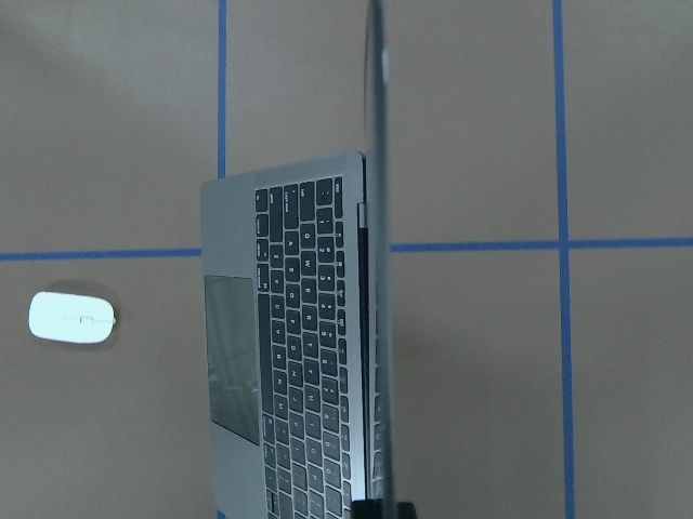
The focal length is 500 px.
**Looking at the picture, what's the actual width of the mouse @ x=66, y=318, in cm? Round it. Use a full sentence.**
The physical width of the mouse @ x=66, y=318 comes out to 6 cm.

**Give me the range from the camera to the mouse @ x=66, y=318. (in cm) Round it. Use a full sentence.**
Looking through the camera, the mouse @ x=66, y=318 is about 60 cm away.

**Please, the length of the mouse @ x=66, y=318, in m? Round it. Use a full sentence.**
The true length of the mouse @ x=66, y=318, not its pixel size, is 0.11 m.

